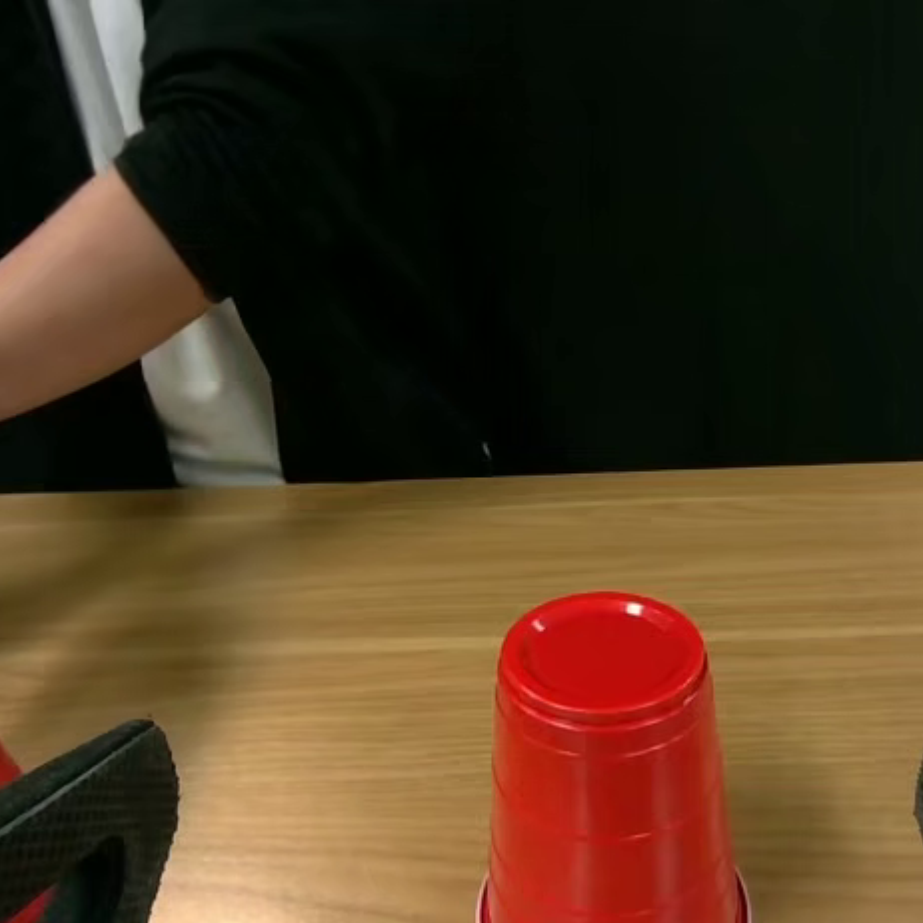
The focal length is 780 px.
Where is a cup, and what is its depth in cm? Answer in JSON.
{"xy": [610, 856], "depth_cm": 22.1}
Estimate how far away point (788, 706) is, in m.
0.371
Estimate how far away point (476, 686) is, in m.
0.400
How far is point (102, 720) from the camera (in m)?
0.394
